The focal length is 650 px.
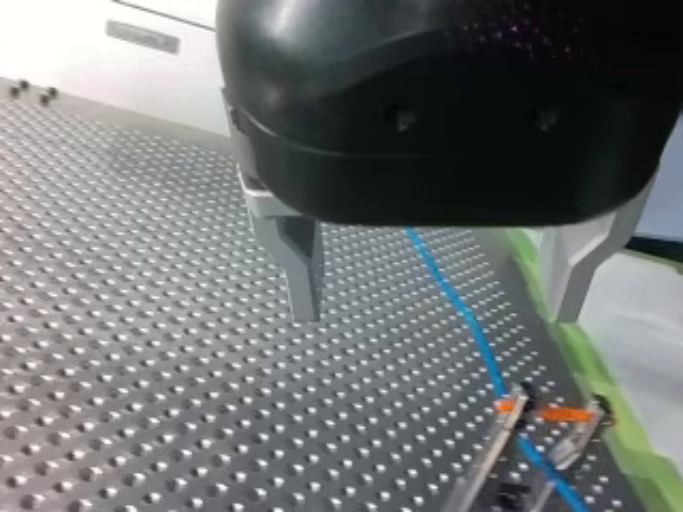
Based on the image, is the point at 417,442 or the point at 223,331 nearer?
the point at 417,442

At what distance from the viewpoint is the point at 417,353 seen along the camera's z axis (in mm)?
492

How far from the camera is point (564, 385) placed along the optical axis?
0.511 meters

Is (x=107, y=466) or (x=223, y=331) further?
(x=223, y=331)

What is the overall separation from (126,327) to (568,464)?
312mm

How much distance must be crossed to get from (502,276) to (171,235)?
1.088 ft

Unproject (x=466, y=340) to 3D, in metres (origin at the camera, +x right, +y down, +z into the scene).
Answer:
(0.103, 0.070, 0.530)

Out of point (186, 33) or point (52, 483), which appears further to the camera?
point (186, 33)

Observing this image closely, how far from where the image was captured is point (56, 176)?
23.05 inches

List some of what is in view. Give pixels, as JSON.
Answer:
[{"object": "forked clip", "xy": [549, 417]}]

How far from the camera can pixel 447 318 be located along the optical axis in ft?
1.813

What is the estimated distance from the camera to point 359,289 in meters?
0.559

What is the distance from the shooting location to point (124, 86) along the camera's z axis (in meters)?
0.792

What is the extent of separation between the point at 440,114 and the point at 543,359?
49.9 cm

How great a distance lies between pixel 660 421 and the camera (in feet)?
1.659

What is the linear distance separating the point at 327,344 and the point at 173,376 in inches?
4.62

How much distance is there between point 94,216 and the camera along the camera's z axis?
0.541 m

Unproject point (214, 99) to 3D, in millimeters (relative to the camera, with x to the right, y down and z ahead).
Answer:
(-154, -192, 814)
